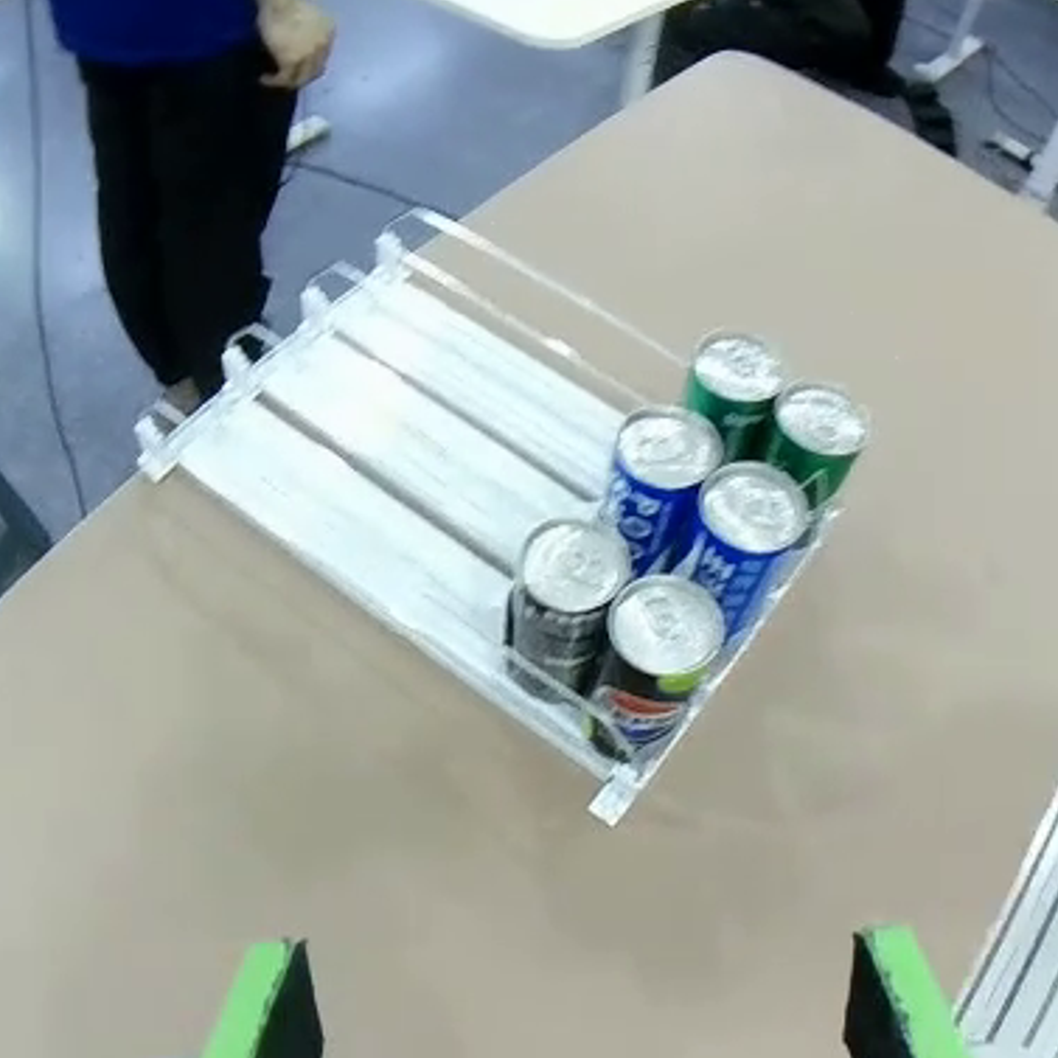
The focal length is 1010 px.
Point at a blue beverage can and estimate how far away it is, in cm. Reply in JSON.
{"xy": [666, 453], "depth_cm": 48.7}
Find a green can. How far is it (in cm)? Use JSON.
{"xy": [733, 383], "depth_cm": 51.3}
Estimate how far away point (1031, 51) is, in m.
2.929
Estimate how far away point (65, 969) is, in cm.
46.7
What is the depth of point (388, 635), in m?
0.581
